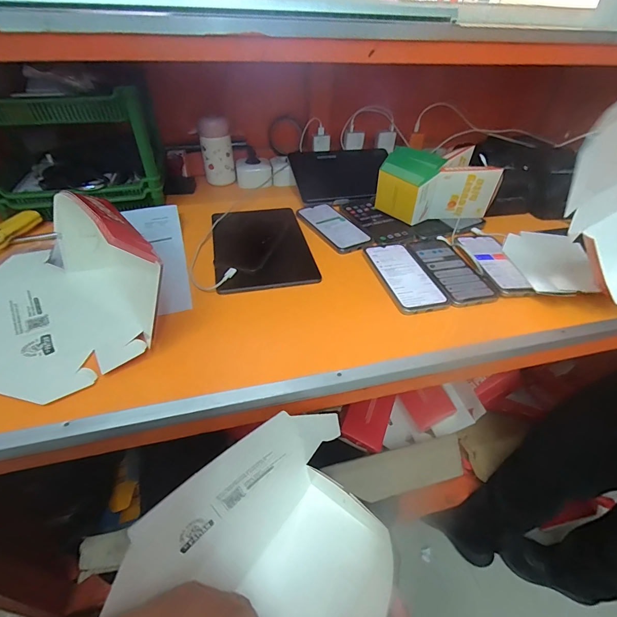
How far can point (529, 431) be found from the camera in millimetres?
1002

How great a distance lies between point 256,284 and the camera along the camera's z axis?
53.3cm

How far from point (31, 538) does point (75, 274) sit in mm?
592

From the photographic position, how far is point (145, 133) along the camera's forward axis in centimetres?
63.3

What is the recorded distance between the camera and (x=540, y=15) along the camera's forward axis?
0.900 metres

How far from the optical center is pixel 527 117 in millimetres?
856

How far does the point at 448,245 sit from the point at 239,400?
474 mm

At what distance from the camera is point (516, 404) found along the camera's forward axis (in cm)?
97.4

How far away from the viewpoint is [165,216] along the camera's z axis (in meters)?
0.663

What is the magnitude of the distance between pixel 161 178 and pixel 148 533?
1.986 feet

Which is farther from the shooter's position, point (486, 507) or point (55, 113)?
point (486, 507)

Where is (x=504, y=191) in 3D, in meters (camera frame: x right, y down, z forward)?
(0.429, -0.258, 0.742)

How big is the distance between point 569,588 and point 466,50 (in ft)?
4.482

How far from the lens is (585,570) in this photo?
2.902ft

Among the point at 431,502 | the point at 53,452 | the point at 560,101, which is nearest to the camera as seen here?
the point at 53,452

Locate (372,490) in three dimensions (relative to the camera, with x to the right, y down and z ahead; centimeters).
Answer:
(16.1, 45.5, 85.9)

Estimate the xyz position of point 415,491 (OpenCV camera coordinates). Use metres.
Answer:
(0.280, 0.479, 0.903)

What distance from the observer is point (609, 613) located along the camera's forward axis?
3.110 ft

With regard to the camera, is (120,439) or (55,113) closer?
(120,439)

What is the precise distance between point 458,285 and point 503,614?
103.1 centimetres

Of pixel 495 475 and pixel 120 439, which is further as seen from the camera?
pixel 495 475

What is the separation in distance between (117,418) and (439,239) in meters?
0.591

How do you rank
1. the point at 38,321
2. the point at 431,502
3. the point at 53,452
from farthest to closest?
the point at 431,502 → the point at 38,321 → the point at 53,452
